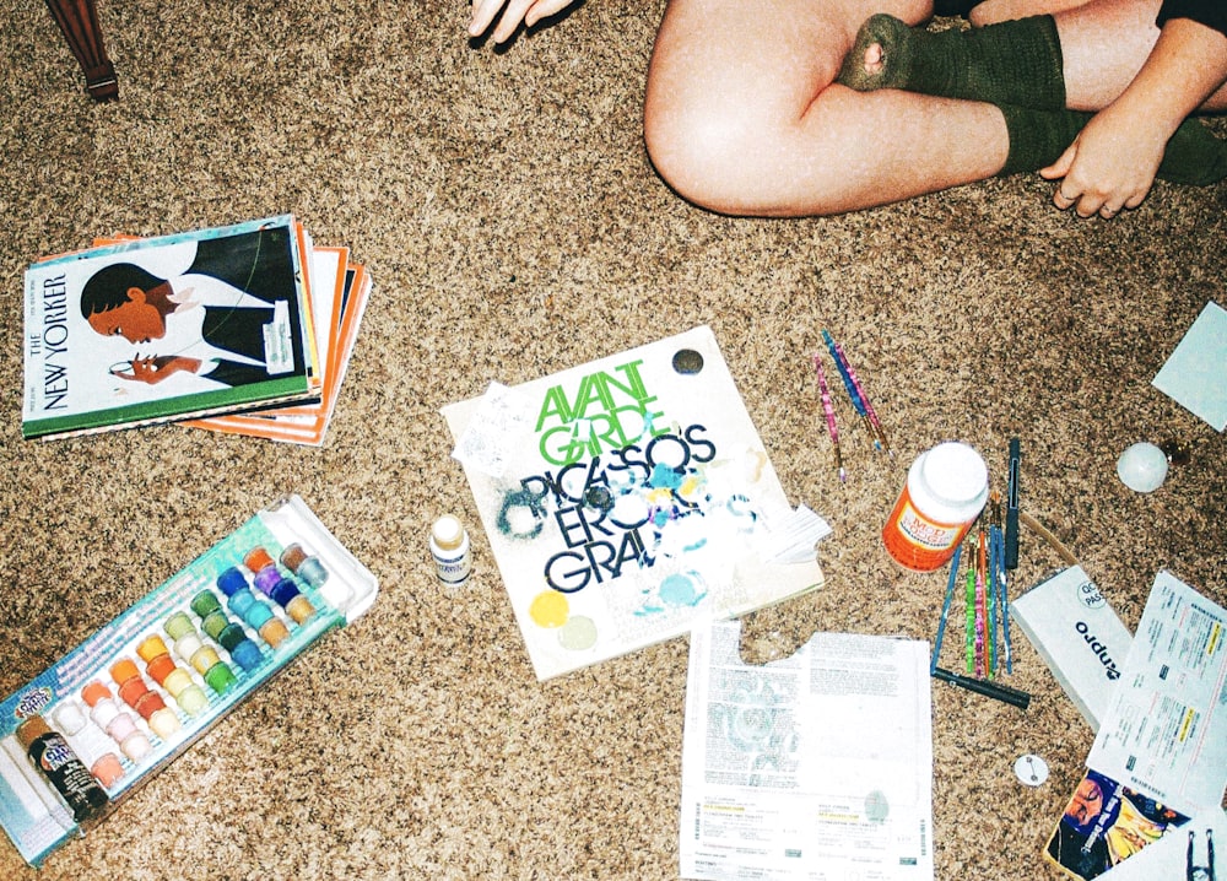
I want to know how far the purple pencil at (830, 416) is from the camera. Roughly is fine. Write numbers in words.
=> one hundred thirty-five centimetres
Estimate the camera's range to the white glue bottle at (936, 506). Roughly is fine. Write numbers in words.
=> one hundred twenty-one centimetres
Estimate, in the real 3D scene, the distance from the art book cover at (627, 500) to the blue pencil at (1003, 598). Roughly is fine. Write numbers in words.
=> thirty-four centimetres
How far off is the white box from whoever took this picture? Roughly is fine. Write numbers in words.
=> one hundred twenty-nine centimetres
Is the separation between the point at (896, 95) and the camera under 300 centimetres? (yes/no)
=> yes
